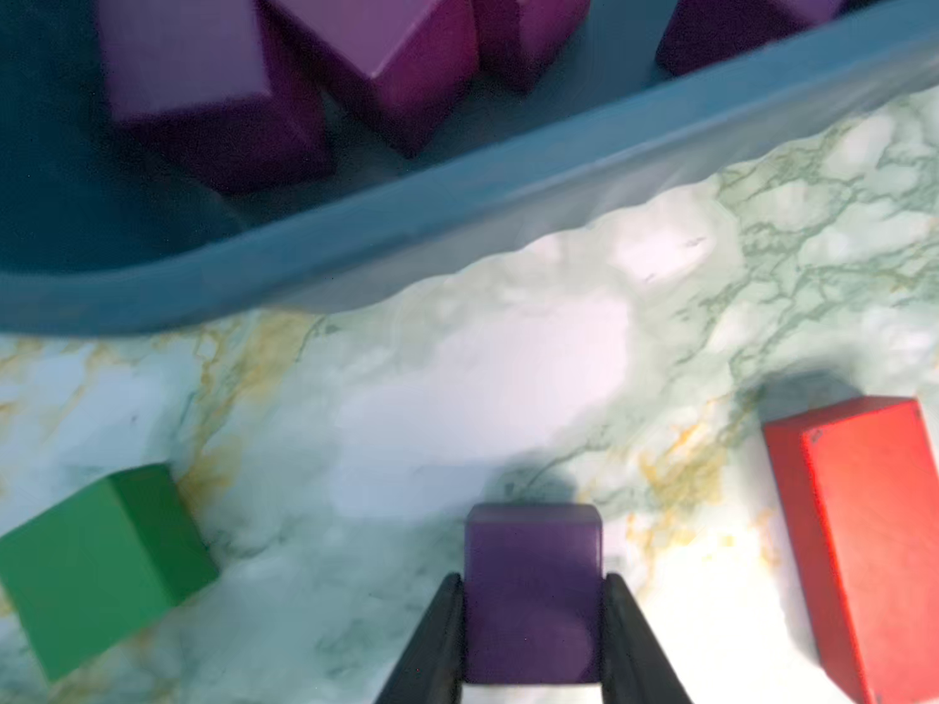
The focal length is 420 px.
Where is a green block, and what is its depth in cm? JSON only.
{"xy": [101, 566], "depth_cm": 8.8}
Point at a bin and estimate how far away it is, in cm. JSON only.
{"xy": [422, 217], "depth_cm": 4.4}
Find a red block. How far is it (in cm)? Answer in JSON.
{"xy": [877, 552], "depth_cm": 9.5}
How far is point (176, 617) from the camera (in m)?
0.10
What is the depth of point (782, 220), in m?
0.11
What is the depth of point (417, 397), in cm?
10.8
